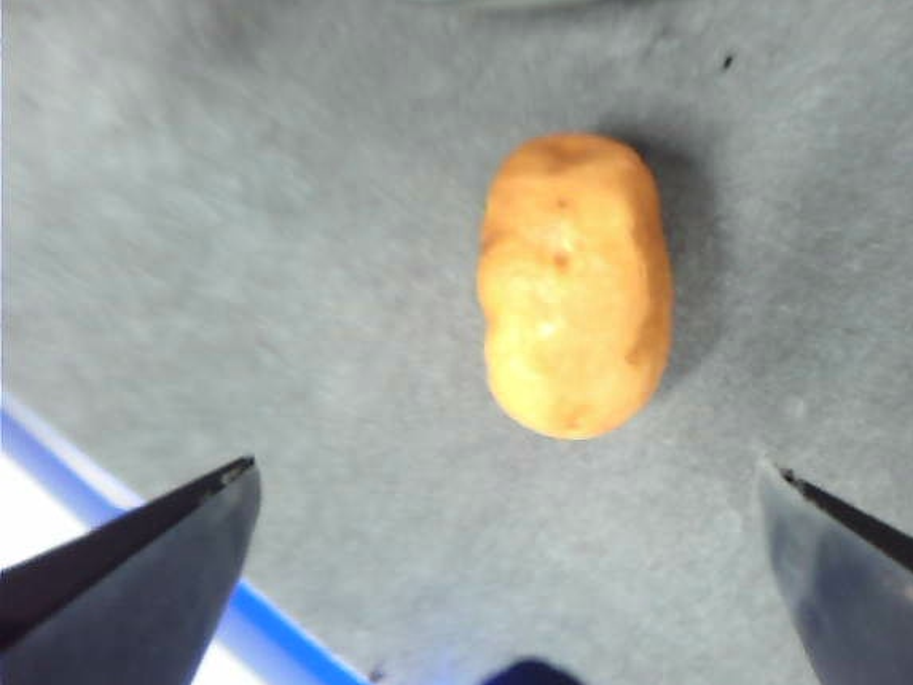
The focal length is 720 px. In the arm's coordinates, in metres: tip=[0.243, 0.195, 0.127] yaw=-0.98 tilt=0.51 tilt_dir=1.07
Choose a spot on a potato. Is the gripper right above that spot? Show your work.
Potato: at (574, 284)
Going straight down, the gripper lands at: (605, 440)
Error right in the picture ≈ 0.000 m
Error up in the picture ≈ 0.046 m
Picture right, in the arm's axes = (cos(yaw), sin(yaw)) = (cos(-0.98), sin(-0.98)) = (0.557, -0.830)
Picture up, in the arm's axes = (-sin(yaw), cos(yaw)) = (0.830, 0.557)
Move = error right × picture right + error up × picture up = 0.000 × (0.557, -0.830) + 0.046 × (0.830, 0.557) = (0.038, 0.026) m
Goal = tip + move = (0.243, 0.195) + (0.038, 0.026) = (0.281, 0.221) m
Distance to move = √(0.038² + 0.026²) = 0.046 m
Lined up (within 0.02 m)? 0.046 ≥ 0.02, so no
